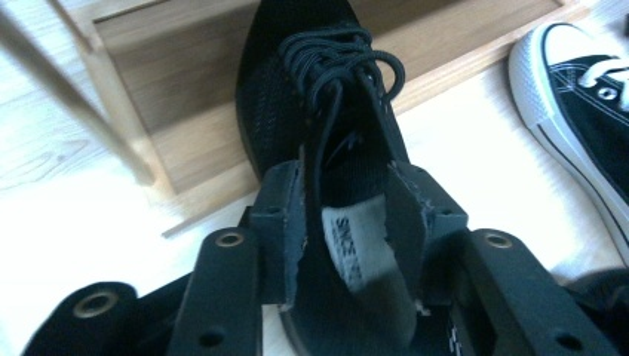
Looking at the point at (64,42) and the point at (331,77), the one further back is the point at (64,42).
Depth comparison of the point at (107,48) and the point at (60,218): the farther is the point at (107,48).
The distance between the camera and the point at (448,34) comes out to 316 millimetres.
A string stretched from the point at (107,48) to the point at (123,92) would measure 52 millimetres.
The point at (123,92) is at a depth of 256 millimetres.
The point at (601,61) lies at roughly 246 millimetres from the camera.
